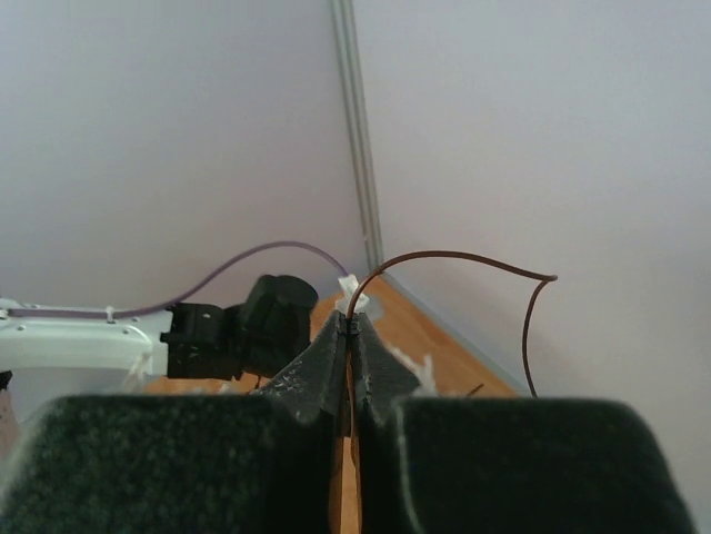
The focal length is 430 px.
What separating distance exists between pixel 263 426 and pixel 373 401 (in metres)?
0.042

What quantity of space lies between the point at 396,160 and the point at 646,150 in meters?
0.494

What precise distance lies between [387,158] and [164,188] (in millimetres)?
440

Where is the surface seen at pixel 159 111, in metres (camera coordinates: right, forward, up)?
(-0.332, 0.737, 0.261)

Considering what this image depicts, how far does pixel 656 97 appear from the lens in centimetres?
40.9

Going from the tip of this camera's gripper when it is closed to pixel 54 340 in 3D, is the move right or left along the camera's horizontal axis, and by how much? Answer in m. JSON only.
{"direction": "left", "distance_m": 0.286}

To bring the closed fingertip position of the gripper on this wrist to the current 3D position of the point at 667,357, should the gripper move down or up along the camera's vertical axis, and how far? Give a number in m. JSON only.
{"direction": "down", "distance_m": 0.091}

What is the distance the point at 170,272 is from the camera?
0.872m

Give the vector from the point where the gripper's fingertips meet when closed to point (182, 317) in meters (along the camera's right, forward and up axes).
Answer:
(-0.182, 0.329, -0.040)

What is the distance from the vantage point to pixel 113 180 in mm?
750

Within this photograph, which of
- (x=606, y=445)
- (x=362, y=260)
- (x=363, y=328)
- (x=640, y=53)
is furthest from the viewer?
(x=362, y=260)

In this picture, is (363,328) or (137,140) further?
(137,140)

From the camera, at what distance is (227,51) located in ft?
2.455

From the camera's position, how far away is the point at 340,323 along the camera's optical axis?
0.434 feet

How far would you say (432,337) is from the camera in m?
0.896

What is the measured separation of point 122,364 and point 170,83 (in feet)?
1.638

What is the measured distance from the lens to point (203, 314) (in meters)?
0.491

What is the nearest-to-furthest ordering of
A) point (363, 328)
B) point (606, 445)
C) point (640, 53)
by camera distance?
point (606, 445) < point (363, 328) < point (640, 53)

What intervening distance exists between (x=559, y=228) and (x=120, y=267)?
0.761 meters

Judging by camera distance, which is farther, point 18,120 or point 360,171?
point 360,171

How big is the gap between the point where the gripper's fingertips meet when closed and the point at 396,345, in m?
0.765

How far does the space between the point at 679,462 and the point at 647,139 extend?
0.411m

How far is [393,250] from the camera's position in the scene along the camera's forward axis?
103.9 centimetres

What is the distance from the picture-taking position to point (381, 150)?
90.8 cm

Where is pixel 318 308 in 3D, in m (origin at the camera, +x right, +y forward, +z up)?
(-0.080, 1.023, -0.105)

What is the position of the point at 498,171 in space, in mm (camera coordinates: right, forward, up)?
(213, 629, 134)

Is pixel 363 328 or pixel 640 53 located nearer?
pixel 363 328
